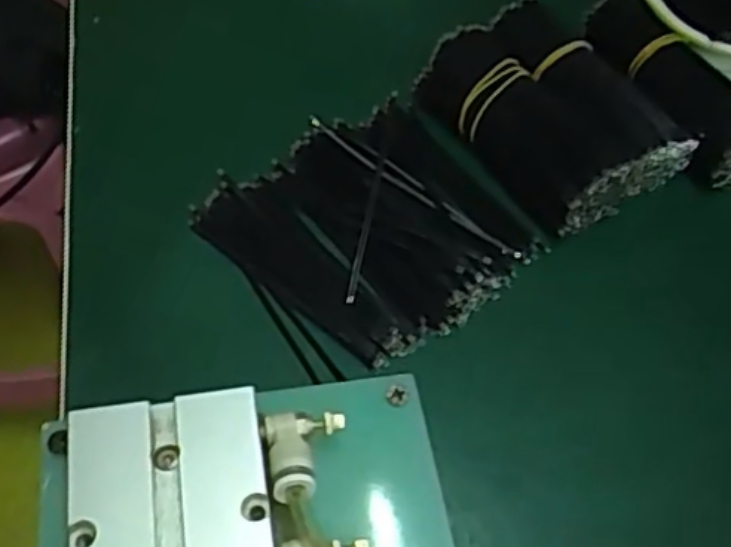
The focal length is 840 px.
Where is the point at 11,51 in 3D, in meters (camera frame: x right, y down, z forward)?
(-0.307, -0.192, 0.737)

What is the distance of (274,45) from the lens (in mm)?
643

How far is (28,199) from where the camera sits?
757 mm

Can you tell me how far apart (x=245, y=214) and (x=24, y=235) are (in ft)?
3.00

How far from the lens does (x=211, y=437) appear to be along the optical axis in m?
0.24

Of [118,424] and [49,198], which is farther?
[49,198]

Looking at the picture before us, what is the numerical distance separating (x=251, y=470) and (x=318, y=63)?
1.519 feet

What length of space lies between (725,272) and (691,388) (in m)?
0.06

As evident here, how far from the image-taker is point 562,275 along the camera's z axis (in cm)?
33.5

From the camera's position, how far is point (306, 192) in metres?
0.34

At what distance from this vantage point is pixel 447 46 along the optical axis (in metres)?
0.37

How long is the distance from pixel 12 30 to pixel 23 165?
4.55 inches

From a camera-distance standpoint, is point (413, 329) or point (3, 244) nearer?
point (413, 329)

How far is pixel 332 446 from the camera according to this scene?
0.26 metres

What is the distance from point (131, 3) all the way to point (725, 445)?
0.53 meters

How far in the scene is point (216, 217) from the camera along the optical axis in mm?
334

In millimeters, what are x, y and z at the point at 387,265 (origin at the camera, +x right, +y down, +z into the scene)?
(8, -3, 317)

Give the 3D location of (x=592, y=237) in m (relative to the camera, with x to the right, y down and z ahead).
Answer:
(0.093, -0.015, 0.344)

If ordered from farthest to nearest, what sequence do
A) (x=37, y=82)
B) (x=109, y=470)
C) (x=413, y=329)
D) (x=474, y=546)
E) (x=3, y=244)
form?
(x=3, y=244), (x=37, y=82), (x=413, y=329), (x=474, y=546), (x=109, y=470)

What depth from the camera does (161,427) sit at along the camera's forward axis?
0.805ft

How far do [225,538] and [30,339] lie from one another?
3.471ft

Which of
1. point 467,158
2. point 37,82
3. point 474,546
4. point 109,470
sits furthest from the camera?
point 37,82

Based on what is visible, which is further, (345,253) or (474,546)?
(345,253)
